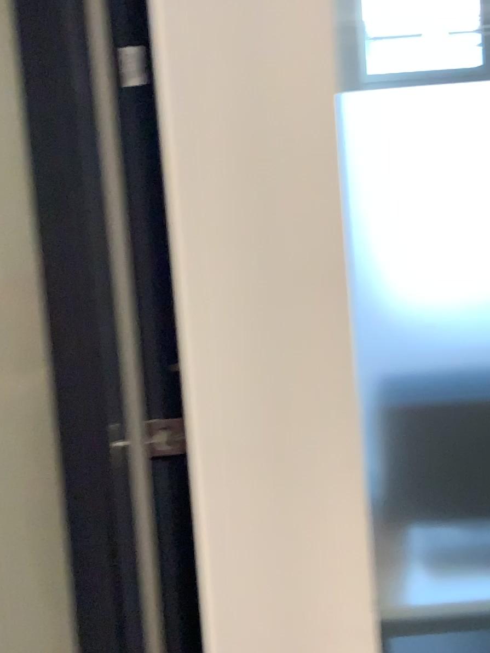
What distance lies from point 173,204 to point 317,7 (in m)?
0.34

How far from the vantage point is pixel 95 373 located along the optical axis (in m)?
1.14

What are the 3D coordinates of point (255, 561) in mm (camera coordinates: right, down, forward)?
(15, 340, 1259)

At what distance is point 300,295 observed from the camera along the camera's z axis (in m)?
1.23

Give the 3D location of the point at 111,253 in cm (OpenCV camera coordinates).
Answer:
(-18, -10, 123)

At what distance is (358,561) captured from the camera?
1259 millimetres

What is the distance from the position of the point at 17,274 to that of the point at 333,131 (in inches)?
26.5

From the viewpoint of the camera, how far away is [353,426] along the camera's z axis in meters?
1.25

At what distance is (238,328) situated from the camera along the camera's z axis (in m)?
1.23

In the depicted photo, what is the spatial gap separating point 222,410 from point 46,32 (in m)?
0.55

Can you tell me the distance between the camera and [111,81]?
121 centimetres

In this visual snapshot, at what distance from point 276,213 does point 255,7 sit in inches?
11.1

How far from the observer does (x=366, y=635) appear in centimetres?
127

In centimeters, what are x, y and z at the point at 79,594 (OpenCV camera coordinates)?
(-22, 35, 115)

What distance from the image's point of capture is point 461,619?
5.64 feet

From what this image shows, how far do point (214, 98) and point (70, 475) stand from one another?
21.5 inches

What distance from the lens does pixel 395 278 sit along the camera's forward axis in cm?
166
